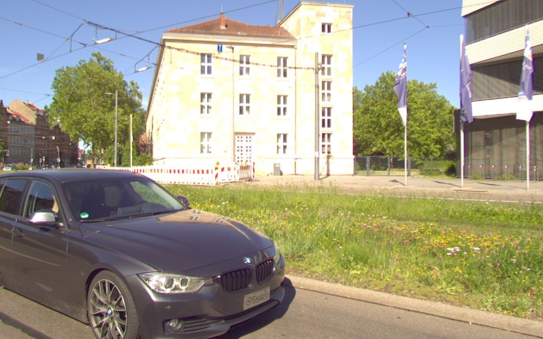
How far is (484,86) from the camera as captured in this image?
33749mm

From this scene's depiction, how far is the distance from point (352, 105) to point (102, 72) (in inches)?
1465

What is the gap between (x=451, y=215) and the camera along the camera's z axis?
34.6 ft

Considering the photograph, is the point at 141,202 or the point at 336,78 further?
the point at 336,78

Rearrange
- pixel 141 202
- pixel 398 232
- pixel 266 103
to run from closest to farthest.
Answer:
pixel 141 202 → pixel 398 232 → pixel 266 103

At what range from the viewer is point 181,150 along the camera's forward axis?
3843 cm

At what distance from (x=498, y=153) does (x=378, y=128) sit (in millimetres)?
31128

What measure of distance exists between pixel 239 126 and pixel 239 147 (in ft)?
6.05

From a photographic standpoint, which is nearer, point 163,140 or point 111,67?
point 163,140

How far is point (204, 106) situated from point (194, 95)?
1.37 m

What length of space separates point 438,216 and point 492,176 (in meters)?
23.6

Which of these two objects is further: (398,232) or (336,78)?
(336,78)

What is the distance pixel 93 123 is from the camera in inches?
2196

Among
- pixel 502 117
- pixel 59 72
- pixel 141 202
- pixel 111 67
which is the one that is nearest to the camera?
pixel 141 202

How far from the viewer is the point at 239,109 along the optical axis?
135 ft

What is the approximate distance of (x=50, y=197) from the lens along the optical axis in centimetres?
454

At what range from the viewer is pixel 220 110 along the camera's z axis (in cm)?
3953

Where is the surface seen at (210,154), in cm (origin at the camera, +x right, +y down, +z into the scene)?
(-558, -135, 3952)

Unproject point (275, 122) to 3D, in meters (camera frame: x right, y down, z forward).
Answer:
(0.28, -4.26, 41.12)

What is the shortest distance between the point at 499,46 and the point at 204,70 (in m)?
22.5

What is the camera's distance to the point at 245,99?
40.5m

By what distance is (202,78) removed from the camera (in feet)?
128

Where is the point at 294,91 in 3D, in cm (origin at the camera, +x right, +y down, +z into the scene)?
(202, -709, 4156)
